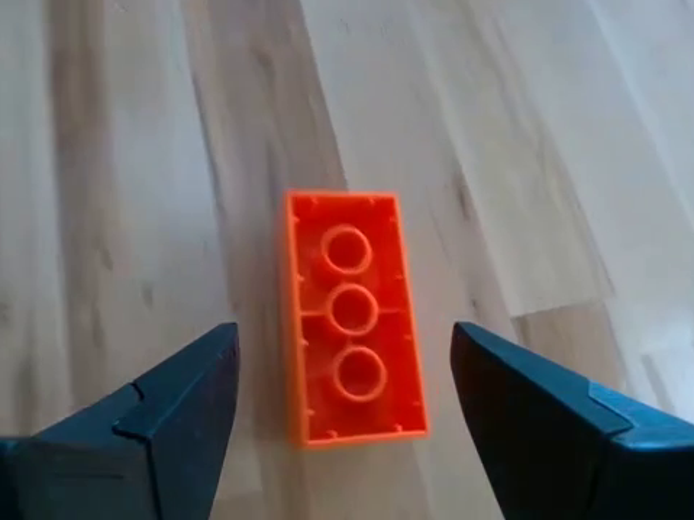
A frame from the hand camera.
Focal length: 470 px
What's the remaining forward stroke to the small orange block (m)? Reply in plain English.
That'd be 0.015 metres.
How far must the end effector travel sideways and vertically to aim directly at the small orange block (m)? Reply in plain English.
Roughly 0.000 metres to the left and 0.001 metres up.
